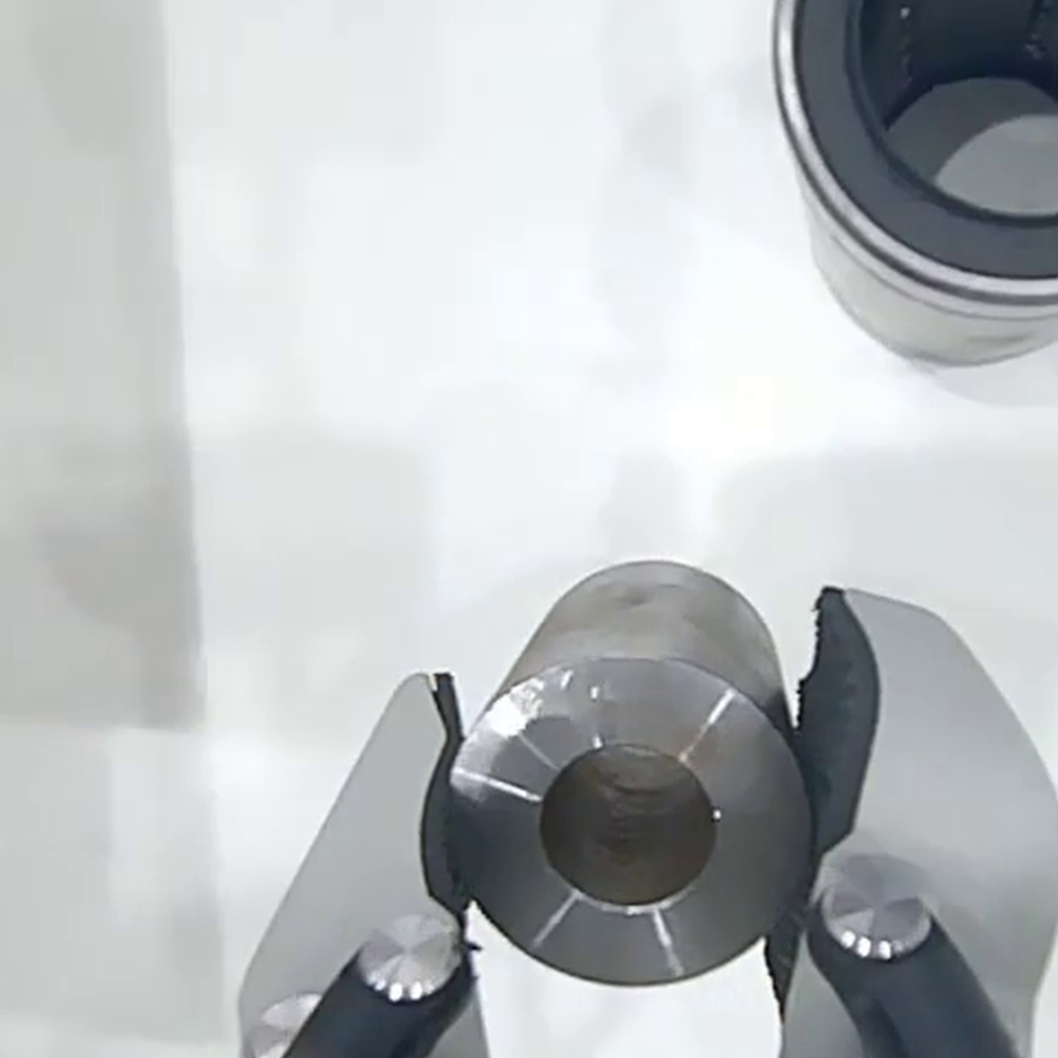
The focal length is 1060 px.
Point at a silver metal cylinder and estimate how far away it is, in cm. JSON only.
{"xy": [628, 813], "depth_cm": 10.6}
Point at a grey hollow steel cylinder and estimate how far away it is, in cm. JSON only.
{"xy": [1050, 27], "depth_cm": 13.2}
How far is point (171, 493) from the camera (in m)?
0.201
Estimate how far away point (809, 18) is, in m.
0.100
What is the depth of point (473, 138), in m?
0.175
